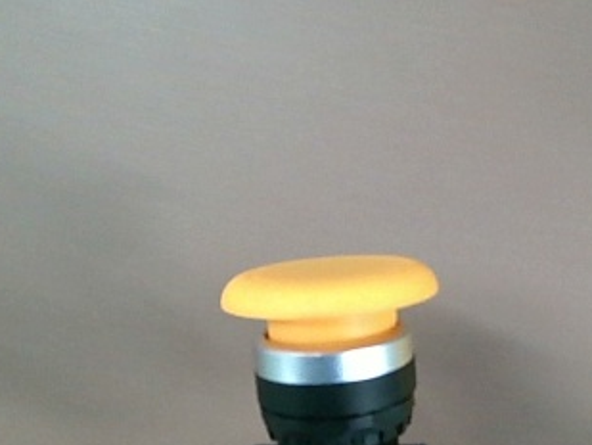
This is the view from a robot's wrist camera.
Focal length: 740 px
Q1. What's the depth of the yellow button located at [334, 392] in this frame?
A1. 12.7 cm or so.

Q2. Looking at this photo, what's the depth of point [493, 29]?
A2. Somewhere near 24.3 cm.

Q3. Please report the distance between the lens and point [236, 436].
A3. The camera is 25.8 cm from point [236, 436].

Q4. how about point [98, 219], is it farther than 40 cm from the camera
Reply YES or NO.
A4. NO.

Q5. Is point [564, 198] more than 60 cm from where the picture was taken? Reply YES or NO.
A5. NO.

Q6. Checking: how far is point [37, 221] from the yellow button located at [334, 392]?
A6. roughly 16.2 cm

